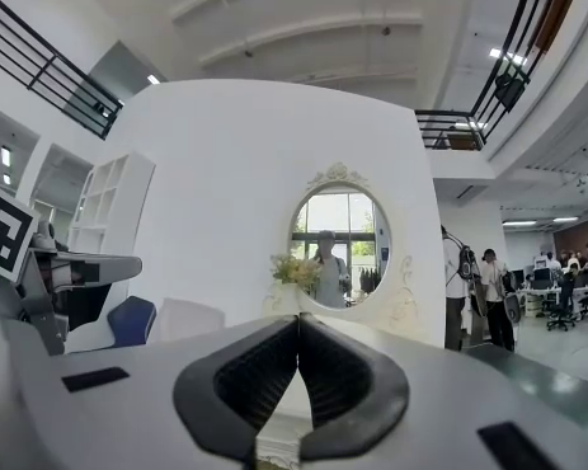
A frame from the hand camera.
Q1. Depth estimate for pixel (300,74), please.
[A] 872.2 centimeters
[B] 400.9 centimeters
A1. B

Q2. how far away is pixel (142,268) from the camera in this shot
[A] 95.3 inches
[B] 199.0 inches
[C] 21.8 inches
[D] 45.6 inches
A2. D

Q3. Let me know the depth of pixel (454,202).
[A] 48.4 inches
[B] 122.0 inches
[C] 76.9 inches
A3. B

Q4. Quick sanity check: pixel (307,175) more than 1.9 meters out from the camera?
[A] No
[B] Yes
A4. A

